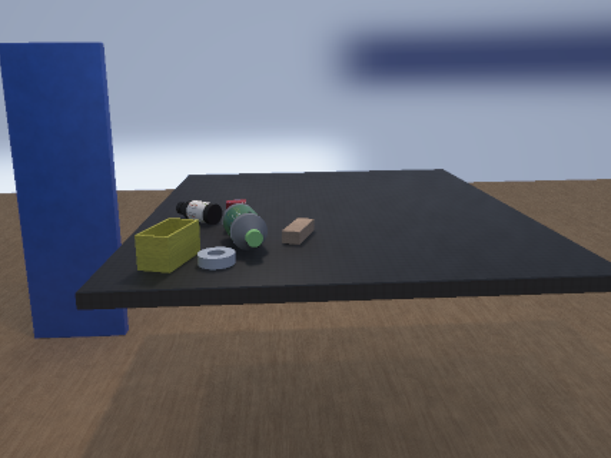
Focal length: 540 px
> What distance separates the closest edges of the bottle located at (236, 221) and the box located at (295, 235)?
Approximately 34 mm
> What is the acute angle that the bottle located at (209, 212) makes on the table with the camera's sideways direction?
Approximately 37°
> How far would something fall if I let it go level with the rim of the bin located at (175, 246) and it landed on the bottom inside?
Approximately 58 mm
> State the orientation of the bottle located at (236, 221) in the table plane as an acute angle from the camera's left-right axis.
Approximately 72°
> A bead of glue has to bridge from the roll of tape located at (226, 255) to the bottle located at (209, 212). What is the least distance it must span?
Approximately 215 mm
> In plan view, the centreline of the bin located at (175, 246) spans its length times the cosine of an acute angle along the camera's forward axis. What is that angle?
Approximately 15°
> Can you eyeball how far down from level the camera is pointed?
Approximately 16°
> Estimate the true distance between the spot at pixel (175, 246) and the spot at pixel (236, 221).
Approximately 130 mm
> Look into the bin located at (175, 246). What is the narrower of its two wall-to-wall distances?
Approximately 53 mm
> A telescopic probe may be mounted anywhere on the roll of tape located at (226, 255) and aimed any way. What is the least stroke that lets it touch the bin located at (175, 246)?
Approximately 24 mm
